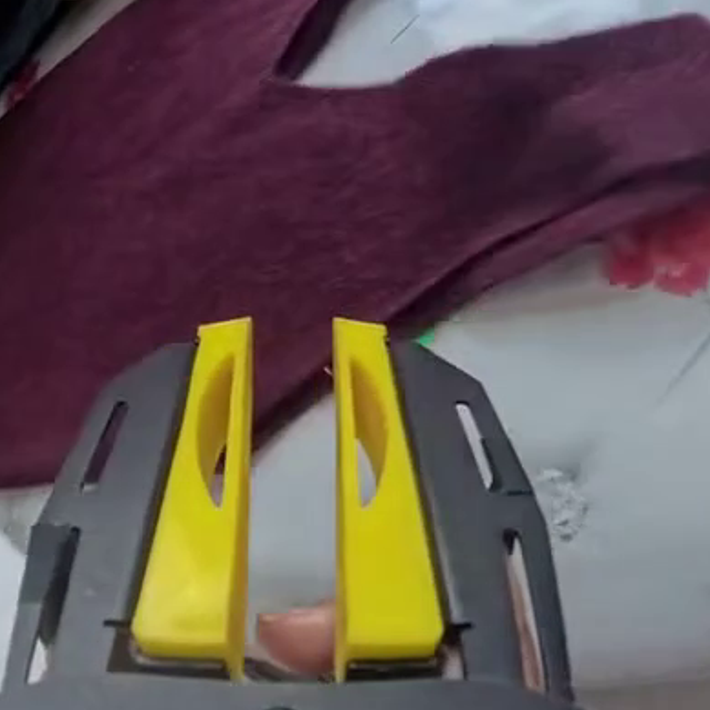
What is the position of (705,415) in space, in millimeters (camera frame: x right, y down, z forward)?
(155, 27, 199)

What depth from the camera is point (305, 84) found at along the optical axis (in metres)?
0.317

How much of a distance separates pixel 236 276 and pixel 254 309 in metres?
0.028

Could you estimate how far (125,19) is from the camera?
435mm

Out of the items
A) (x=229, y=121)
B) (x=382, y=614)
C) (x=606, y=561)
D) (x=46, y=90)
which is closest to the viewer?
(x=382, y=614)

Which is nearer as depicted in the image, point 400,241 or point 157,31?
point 400,241

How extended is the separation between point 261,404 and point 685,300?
0.220m

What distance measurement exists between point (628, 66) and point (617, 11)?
46 mm

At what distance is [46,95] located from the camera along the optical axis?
487 mm

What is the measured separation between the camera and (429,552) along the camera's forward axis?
0.241ft

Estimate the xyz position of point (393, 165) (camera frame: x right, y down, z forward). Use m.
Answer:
(0.024, -0.106, 0.278)

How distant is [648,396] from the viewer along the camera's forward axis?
21.2 cm

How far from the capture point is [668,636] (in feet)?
0.621

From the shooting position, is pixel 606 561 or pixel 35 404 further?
pixel 35 404

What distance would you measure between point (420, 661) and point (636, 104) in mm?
268

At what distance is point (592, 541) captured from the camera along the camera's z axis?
0.687ft

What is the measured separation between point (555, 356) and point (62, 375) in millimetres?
364

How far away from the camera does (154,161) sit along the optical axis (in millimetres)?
363

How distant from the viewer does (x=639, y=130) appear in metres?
0.221

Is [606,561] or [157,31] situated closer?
[606,561]

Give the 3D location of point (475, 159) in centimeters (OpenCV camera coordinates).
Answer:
(6.5, -10.0, 25.5)

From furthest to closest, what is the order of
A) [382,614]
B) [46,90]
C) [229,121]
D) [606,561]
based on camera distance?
[46,90], [229,121], [606,561], [382,614]

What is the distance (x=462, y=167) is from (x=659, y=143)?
4.02 inches
